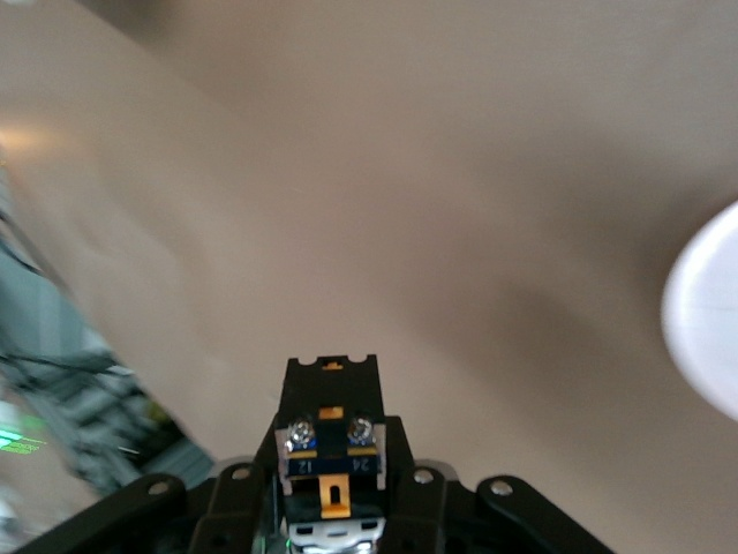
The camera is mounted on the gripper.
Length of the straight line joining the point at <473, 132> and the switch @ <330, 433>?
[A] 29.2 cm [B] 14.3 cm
A
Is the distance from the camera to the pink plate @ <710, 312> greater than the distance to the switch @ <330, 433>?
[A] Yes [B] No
A
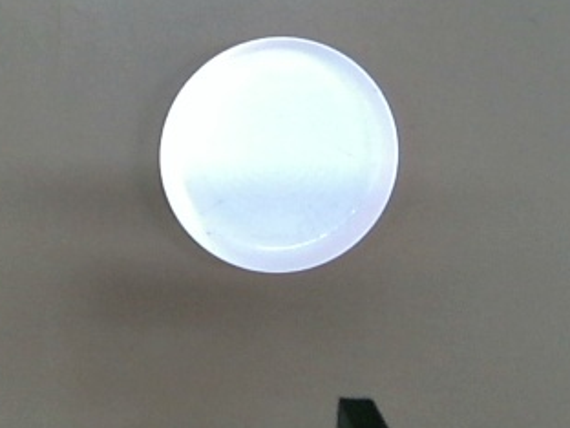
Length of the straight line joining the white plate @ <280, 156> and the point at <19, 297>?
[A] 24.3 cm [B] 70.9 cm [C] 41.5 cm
A
